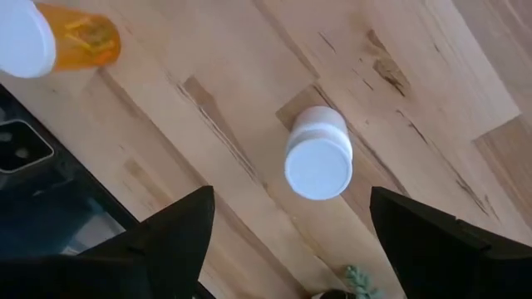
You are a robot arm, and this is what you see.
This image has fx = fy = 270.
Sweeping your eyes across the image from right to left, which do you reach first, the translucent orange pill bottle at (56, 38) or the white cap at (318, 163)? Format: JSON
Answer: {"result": "the white cap"}
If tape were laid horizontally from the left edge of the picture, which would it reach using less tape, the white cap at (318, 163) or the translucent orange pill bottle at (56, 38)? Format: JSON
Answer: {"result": "the translucent orange pill bottle"}
